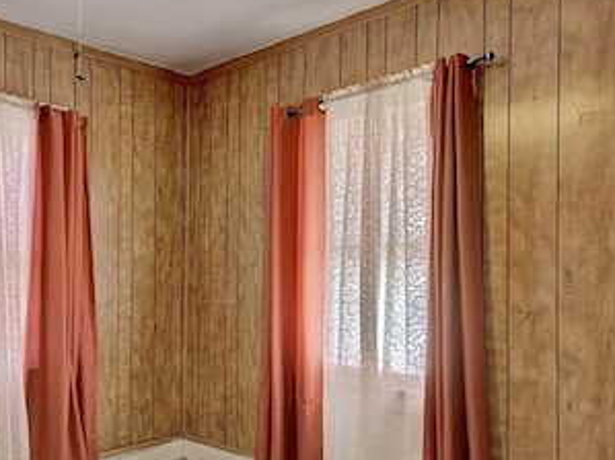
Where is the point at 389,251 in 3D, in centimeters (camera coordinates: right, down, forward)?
(37, 11, 318)

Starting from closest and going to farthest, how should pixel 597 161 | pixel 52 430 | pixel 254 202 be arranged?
pixel 597 161, pixel 52 430, pixel 254 202

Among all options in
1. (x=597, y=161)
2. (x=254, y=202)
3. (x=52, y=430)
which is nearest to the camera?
(x=597, y=161)

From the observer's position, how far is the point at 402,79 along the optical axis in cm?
320

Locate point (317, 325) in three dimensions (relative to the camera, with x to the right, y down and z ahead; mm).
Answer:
(37, 511, 3458)

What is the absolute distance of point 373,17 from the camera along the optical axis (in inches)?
136

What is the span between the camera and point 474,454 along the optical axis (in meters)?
2.79

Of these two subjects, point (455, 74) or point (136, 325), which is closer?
point (455, 74)

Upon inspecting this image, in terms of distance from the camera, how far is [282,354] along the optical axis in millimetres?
3508

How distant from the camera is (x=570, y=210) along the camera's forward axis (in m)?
2.79

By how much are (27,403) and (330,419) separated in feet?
5.37

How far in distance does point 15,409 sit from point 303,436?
1524mm

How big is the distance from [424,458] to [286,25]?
7.66ft

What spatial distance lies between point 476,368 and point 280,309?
1.09 meters

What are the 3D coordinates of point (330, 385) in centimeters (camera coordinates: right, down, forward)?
(10, 80, 333)

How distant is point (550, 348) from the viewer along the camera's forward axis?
9.20ft

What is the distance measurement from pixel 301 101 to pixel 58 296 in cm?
174

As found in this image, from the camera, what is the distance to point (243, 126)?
13.1 ft

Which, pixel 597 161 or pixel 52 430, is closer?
pixel 597 161

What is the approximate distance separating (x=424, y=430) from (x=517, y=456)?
37cm

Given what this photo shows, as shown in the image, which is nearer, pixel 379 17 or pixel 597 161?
pixel 597 161

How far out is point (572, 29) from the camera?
2.82 meters

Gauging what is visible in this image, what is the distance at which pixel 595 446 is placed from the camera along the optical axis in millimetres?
2678
